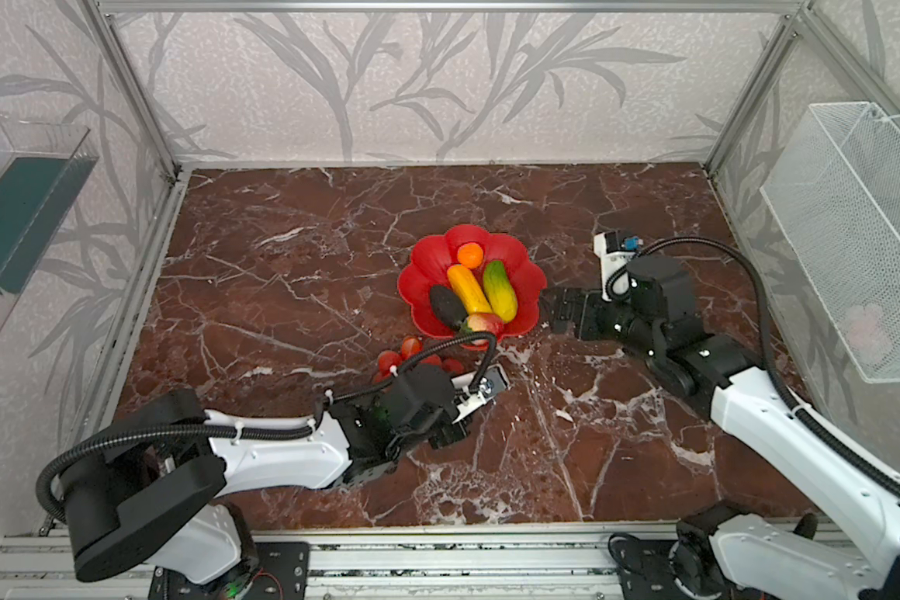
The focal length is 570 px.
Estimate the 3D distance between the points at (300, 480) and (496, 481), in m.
0.365
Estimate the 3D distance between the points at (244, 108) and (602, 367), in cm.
83.7
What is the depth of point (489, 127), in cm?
121.2
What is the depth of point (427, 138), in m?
1.232
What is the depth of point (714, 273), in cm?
107.5
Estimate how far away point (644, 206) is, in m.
1.185
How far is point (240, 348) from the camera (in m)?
0.970
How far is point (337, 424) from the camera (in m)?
0.623
